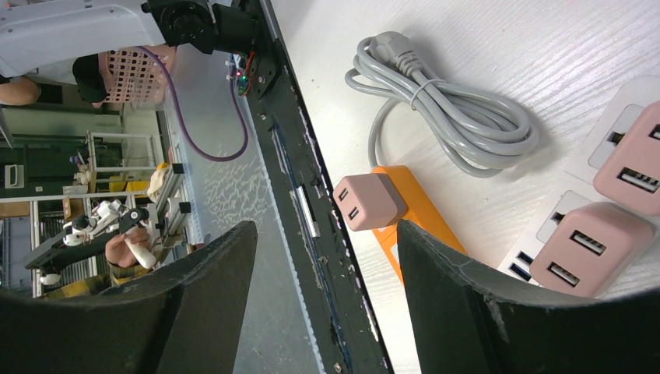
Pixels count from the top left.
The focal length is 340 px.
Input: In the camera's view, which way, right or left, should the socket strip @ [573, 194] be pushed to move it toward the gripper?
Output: Left
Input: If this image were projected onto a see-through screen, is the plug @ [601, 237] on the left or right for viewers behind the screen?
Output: Left
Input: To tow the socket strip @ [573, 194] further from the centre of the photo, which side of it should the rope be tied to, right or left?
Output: Right
